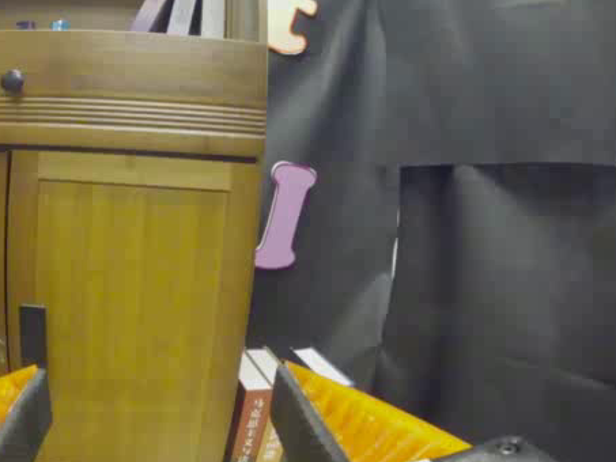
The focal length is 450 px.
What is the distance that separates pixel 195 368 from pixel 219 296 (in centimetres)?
11.2

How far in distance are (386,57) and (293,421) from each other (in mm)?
1241

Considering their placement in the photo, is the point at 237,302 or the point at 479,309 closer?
the point at 237,302

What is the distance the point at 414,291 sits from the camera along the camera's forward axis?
44.47 inches

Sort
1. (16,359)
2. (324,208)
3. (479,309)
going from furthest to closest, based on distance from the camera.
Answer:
1. (324,208)
2. (479,309)
3. (16,359)

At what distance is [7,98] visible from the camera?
371 millimetres

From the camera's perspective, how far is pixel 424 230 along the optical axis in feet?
3.59

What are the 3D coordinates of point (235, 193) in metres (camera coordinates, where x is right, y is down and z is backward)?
(-0.081, -0.048, -0.484)

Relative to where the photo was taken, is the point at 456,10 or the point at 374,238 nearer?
the point at 456,10

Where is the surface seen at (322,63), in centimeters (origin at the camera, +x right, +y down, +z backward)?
(7.2, -55.0, -120.2)

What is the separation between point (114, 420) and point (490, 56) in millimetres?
1036

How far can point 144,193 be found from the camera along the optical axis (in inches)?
17.51

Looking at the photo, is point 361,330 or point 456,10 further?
point 361,330

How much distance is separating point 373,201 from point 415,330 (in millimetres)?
451

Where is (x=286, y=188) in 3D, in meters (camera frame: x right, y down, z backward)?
(-0.057, -0.131, -1.175)

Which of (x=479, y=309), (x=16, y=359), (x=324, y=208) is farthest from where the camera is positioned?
(x=324, y=208)

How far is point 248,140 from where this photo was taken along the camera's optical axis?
47.4 cm

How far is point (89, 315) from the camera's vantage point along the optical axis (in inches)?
17.32

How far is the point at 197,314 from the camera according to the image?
1.610 feet

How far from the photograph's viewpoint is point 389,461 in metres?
0.10

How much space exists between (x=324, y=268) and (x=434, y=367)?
460mm

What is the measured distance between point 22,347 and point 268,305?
83.8 cm

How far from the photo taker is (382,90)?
1239 millimetres
